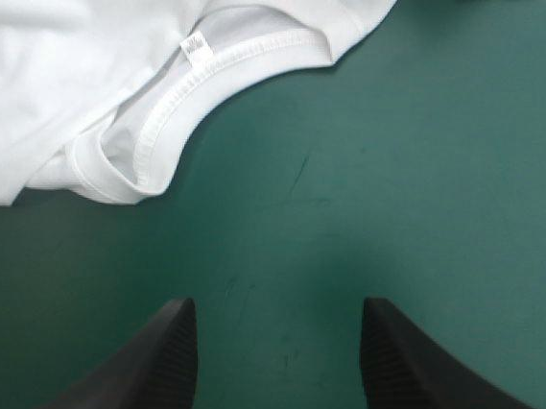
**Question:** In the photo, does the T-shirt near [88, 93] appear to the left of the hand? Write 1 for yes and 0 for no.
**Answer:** 1

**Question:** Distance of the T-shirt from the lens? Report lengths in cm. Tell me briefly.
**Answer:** The T-shirt is at a depth of 32.0 cm.

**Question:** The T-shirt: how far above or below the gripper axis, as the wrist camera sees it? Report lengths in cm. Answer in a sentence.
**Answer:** In the tool frame, the up-or-down offset from the tool line to the T-shirt is 3.2 cm up.

